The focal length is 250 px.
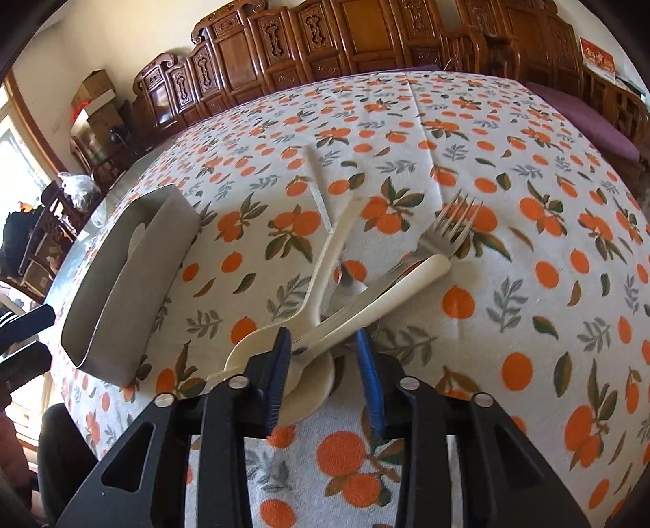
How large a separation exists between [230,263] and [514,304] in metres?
0.210

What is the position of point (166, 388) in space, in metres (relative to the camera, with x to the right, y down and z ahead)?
(-0.120, 0.087, 0.149)

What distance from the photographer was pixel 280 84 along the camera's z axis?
1015mm

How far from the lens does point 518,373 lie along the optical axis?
9.5cm

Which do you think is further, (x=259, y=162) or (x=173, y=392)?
(x=259, y=162)

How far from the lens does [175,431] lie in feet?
0.177

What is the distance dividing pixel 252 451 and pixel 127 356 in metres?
0.135

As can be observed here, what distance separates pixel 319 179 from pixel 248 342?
0.553 ft

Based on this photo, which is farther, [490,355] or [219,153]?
[219,153]

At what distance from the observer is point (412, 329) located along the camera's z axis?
12.9 centimetres

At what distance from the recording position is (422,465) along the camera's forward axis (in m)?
0.043

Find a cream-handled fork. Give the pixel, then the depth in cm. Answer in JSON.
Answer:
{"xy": [406, 284], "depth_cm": 13.4}

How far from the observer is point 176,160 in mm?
462

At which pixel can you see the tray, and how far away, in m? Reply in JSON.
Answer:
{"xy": [122, 293], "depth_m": 0.156}

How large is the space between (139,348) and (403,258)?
8.88 inches

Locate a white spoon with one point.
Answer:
(325, 260)

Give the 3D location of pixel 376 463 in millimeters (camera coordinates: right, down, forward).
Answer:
(26, 92, 95)

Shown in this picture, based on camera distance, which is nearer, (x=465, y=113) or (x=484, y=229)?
(x=484, y=229)

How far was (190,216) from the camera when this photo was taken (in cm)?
23.2

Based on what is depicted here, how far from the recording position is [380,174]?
0.692 feet
